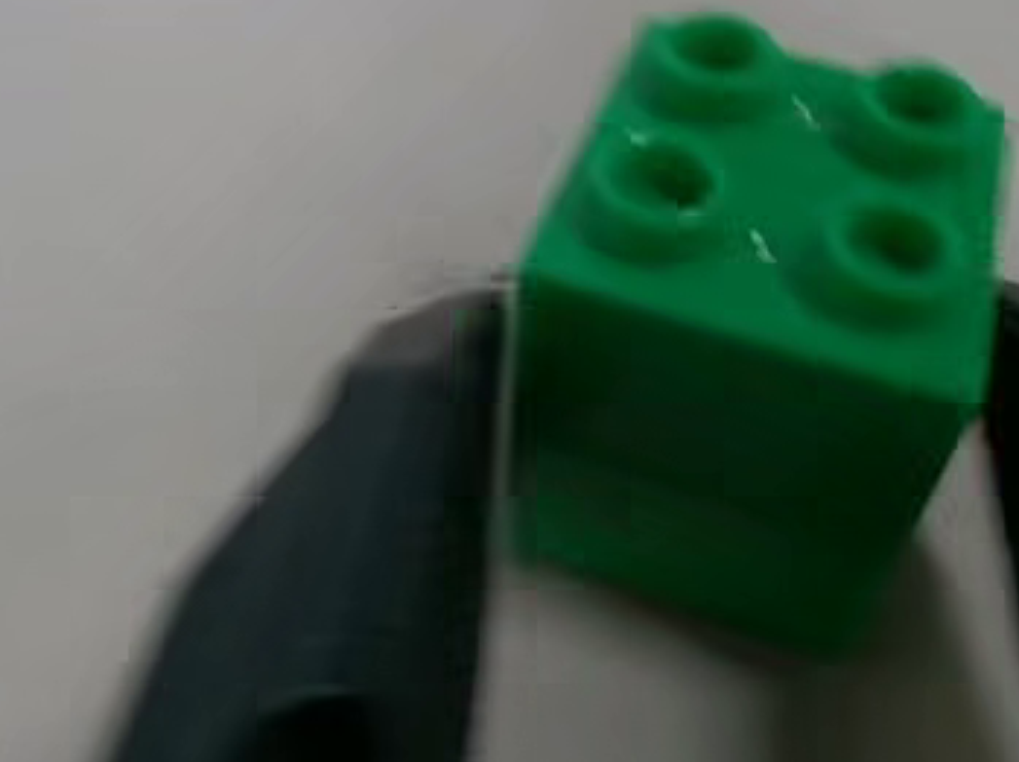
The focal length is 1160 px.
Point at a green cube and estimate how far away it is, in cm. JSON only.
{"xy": [763, 278], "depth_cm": 8.4}
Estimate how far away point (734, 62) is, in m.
0.100
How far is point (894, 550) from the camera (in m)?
0.090
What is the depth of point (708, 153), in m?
0.090
